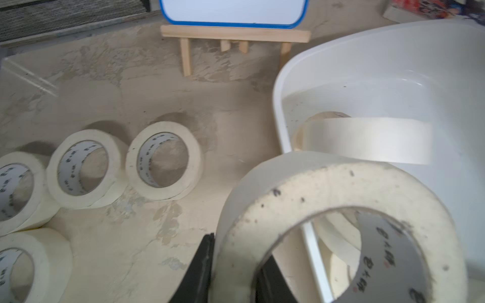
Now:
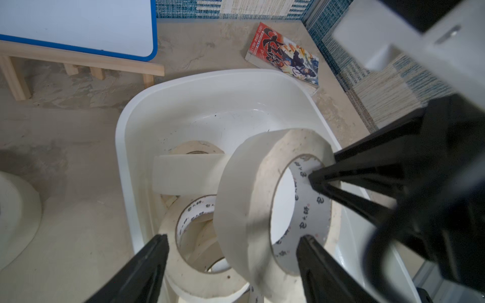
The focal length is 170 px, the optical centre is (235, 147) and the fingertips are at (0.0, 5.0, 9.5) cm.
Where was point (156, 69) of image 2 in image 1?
[302, 35]
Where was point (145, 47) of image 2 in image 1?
[294, 13]
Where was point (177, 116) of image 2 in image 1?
[307, 86]
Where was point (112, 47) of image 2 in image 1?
[262, 19]
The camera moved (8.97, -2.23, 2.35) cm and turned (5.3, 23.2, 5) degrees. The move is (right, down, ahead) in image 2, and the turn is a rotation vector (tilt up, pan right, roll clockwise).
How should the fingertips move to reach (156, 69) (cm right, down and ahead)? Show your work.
In image 1: (302, 35)
Lens distortion: small
With the camera's turn undone = (302, 35) rotated by (-5.3, -23.2, -5) degrees = (220, 60)
Disparity in x = 220 - 156 = 64 px
Pixels from centre = 220 - 235 = -15 px
Depth = (focal length × move right - pixels from centre × move ahead) / disparity = (170 × 8.97 - (-15) × 2.35) / 64 = (1524.9 - (-35.25)) / 64 = 1560.15 / 64 = 24.4 cm
Right of the camera ≈ -11.3 cm
Down from the camera ≈ -10.5 cm
From the fingertips = (right, down, depth) - fingertips = (-11.3, -10.5, 24.4) - (0.0, 5.0, 9.5) = (-11.3, -15.5, 14.9) cm
Between the fingers? no
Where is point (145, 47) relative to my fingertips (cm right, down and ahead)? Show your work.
In image 1: (294, 13)
Lens distortion: small
With the camera's turn undone = (294, 13) rotated by (-5.3, -23.2, -5) degrees = (212, 40)
Disparity in x = 212 - 145 = 67 px
Pixels from centre = 212 - 235 = -23 px
Depth = (focal length × move right - pixels from centre × move ahead) / disparity = (170 × 8.97 - (-23) × 2.35) / 67 = (1524.9 - (-54.05)) / 67 = 1578.95 / 67 = 23.6 cm
Right of the camera ≈ -12.5 cm
Down from the camera ≈ -13.0 cm
From the fingertips = (right, down, depth) - fingertips = (-12.5, -13.0, 23.6) - (0.0, 5.0, 9.5) = (-12.5, -18.0, 14.1) cm
Between the fingers? no
